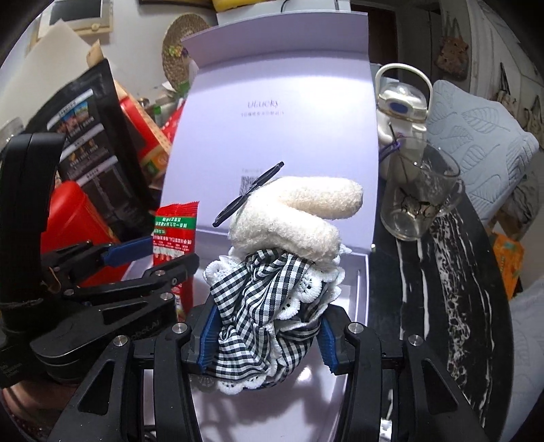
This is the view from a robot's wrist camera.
- which of point (x=195, y=360) and point (x=138, y=151) does the camera see from farther away
A. point (x=195, y=360)
B. point (x=138, y=151)
- B.
- i need the depth for point (x=269, y=130)
A. 39.0 cm
B. 18.4 cm
- B.
- Distance of point (x=392, y=116) relative to point (x=195, y=360)?
A. 263.8 cm
B. 132.3 cm
C. 33.2 cm
D. 66.3 cm
- C.
- Figure out whether point (x=132, y=263) or point (x=379, y=260) is nearer the camera.
A. point (x=132, y=263)
B. point (x=379, y=260)
- A.
- Depth to point (x=392, y=116), please.
A. 22.4 cm
B. 42.6 cm
- A.
- What is the depth value of point (x=105, y=233)?
A. 40.2 cm
B. 20.1 cm
C. 10.1 cm
D. 80.4 cm
- B.
